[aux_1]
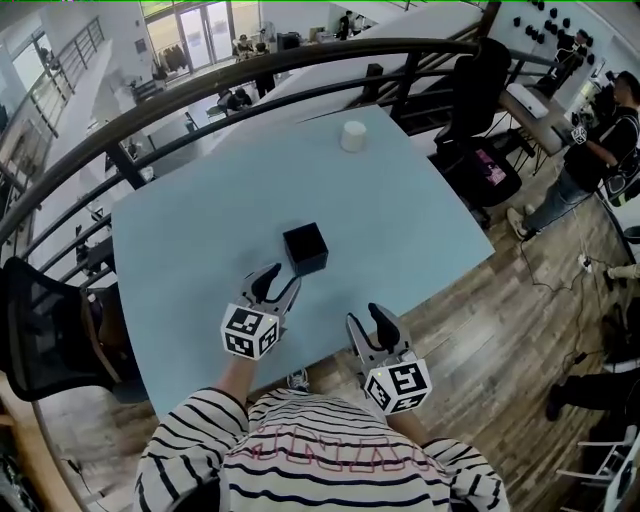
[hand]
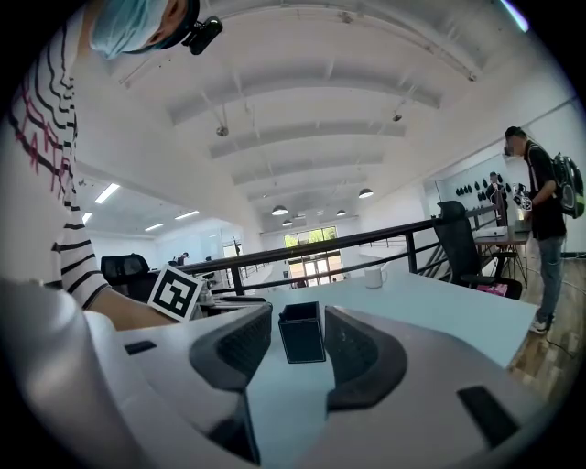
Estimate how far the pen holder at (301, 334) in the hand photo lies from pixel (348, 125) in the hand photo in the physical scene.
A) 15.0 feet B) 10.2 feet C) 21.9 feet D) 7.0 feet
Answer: A) 15.0 feet
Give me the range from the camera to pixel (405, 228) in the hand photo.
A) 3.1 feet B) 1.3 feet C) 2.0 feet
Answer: A) 3.1 feet
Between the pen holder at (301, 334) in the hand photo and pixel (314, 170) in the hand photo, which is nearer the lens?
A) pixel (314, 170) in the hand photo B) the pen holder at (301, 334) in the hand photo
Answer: B) the pen holder at (301, 334) in the hand photo
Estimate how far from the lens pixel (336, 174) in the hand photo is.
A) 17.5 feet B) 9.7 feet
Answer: A) 17.5 feet
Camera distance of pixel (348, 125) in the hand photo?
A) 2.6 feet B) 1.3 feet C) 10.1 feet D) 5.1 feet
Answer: C) 10.1 feet
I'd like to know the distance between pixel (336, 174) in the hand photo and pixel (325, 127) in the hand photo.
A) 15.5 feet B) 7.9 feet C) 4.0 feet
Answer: B) 7.9 feet
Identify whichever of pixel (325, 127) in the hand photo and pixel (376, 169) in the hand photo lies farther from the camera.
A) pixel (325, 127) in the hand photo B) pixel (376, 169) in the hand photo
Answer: B) pixel (376, 169) in the hand photo
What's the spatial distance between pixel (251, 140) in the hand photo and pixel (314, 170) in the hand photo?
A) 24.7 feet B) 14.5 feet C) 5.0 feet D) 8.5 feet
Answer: D) 8.5 feet
